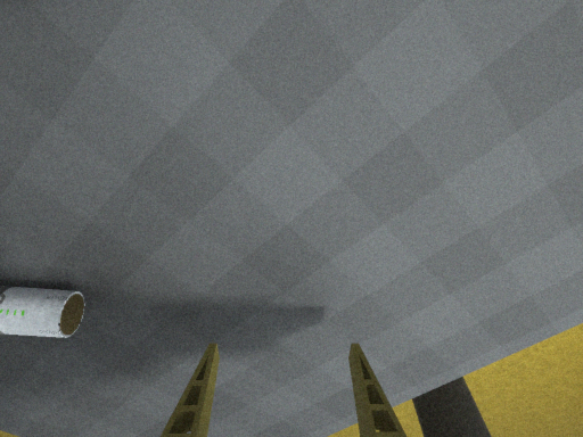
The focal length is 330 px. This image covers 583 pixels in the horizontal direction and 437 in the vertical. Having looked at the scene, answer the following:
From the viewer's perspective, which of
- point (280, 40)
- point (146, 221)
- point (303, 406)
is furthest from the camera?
point (303, 406)

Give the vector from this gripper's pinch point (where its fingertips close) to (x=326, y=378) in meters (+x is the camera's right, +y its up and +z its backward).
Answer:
(0.022, -0.033, -0.046)

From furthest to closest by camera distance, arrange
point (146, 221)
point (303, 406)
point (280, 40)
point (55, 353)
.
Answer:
1. point (303, 406)
2. point (55, 353)
3. point (146, 221)
4. point (280, 40)

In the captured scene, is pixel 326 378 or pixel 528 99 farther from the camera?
pixel 326 378

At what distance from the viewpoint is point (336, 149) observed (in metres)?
0.109

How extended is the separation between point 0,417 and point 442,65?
287 millimetres

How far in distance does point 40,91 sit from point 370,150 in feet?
0.332

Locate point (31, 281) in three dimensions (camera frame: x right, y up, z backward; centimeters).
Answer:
(-10.8, -2.6, -13.8)

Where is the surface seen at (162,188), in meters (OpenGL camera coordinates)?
(-0.045, 0.010, -0.115)

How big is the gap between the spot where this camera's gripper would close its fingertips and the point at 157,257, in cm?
6.3

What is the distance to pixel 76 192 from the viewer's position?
0.379 feet

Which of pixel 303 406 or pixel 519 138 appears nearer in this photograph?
pixel 519 138

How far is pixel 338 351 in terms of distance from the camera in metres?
0.167

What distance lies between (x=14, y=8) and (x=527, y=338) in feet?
0.765

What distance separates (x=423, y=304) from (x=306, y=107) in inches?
4.04

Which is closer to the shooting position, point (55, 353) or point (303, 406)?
point (55, 353)

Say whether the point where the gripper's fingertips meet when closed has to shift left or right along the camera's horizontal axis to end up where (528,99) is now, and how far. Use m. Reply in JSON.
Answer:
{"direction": "right", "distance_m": 0.075}

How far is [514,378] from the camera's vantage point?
1.582 meters

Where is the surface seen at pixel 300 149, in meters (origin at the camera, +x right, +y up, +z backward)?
(0.003, 0.022, -0.108)

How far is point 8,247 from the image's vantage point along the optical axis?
128 mm

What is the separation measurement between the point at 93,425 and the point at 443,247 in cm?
22.6

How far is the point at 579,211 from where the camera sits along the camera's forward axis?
0.404 feet

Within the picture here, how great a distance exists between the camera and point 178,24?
0.291 ft

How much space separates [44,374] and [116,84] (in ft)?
0.536

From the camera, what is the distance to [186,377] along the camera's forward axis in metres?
0.177

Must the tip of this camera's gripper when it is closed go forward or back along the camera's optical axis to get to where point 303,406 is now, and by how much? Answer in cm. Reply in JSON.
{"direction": "forward", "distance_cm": 6.1}

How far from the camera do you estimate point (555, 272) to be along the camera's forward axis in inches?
5.51
